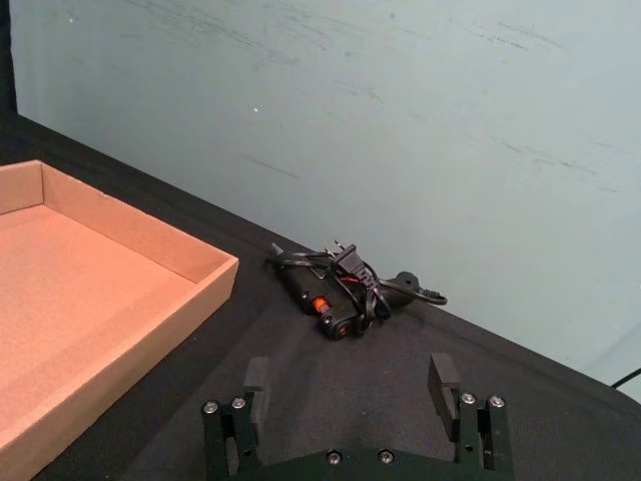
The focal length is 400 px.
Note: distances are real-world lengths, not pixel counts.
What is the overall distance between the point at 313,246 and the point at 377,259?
0.124 m

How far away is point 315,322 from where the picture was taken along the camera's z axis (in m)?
0.331

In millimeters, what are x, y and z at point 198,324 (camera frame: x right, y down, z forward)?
(-87, 60, 283)

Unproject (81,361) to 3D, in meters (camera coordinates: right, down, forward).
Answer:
(-0.140, 0.071, 0.231)

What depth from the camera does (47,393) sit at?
20.9 centimetres

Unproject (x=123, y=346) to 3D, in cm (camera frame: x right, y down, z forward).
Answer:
(-10.2, 5.4, 20.3)

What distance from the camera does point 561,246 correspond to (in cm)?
63.2

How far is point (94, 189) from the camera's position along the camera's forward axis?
0.324m

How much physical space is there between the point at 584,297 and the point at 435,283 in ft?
0.791

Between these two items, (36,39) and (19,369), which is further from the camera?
(36,39)

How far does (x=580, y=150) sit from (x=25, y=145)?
721mm

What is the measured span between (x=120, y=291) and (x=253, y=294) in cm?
10.3

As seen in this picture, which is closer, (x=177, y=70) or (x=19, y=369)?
(x=19, y=369)

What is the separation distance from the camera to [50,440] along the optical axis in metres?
0.175

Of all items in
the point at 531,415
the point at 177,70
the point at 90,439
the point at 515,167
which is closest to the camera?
the point at 90,439

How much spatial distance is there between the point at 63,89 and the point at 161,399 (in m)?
0.829

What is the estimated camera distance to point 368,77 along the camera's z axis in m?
0.623

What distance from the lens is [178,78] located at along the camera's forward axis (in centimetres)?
72.1

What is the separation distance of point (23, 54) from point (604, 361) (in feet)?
4.123

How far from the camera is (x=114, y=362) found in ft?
0.641

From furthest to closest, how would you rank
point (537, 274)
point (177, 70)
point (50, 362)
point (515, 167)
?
point (177, 70) → point (537, 274) → point (515, 167) → point (50, 362)

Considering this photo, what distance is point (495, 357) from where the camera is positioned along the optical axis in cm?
36.6

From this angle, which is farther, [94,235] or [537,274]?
[537,274]
